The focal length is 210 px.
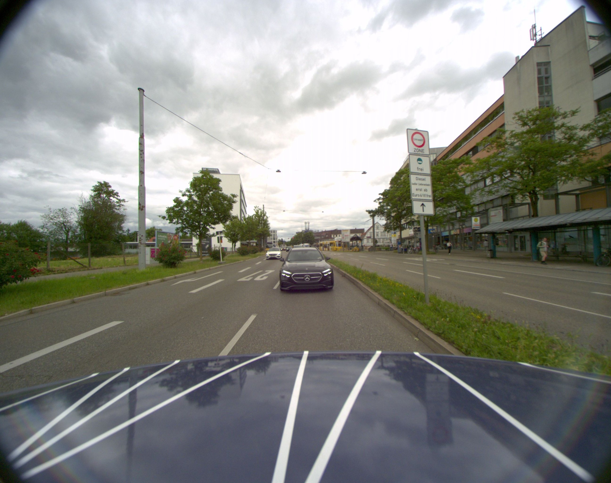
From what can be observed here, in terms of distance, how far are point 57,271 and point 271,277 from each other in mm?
13326

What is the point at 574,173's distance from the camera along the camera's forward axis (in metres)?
14.9

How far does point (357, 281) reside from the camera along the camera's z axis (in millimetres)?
8698

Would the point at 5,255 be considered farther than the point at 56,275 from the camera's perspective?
No

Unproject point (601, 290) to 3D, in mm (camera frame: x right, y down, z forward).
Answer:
(11555, 1824, 8417)

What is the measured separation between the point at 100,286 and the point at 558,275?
74.3ft

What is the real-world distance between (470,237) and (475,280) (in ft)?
110

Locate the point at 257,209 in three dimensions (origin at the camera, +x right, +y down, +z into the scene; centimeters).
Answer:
(-1056, -734, 4586)

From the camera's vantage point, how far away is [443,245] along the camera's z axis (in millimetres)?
41735

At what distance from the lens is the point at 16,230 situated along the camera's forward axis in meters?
29.1

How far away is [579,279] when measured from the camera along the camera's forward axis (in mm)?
10687

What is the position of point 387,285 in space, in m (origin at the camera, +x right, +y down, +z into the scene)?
(2.79, 1.42, 7.38)

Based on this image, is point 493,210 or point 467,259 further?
point 493,210

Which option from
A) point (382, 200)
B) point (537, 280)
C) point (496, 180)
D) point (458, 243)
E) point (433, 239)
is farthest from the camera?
point (433, 239)

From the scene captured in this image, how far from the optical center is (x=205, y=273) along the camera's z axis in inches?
566

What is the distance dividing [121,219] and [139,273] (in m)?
38.3

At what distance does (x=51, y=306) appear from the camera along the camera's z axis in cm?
628

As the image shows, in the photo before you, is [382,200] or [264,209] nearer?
[382,200]

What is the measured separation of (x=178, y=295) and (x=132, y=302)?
1.31 metres

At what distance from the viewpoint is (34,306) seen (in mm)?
6093

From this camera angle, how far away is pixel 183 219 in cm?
1764

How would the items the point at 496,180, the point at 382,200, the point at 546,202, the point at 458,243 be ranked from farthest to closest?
the point at 458,243
the point at 382,200
the point at 546,202
the point at 496,180

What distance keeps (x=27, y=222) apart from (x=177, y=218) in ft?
107
